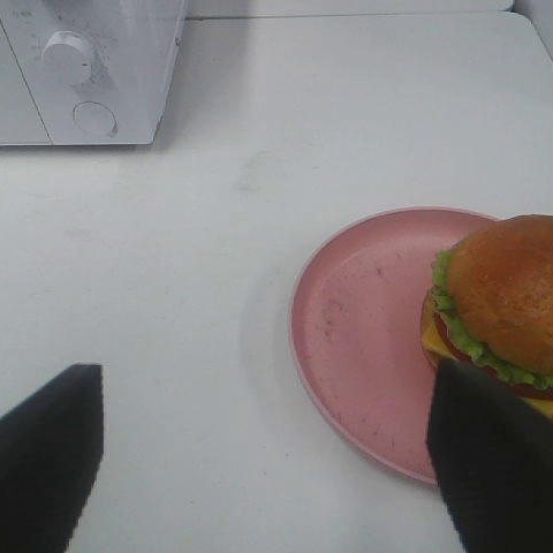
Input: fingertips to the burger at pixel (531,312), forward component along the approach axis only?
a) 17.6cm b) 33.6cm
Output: a
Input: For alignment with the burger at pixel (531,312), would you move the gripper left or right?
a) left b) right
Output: b
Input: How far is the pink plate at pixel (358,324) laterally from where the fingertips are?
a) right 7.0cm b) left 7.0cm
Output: a
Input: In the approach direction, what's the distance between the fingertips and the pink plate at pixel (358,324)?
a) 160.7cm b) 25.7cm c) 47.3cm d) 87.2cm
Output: b
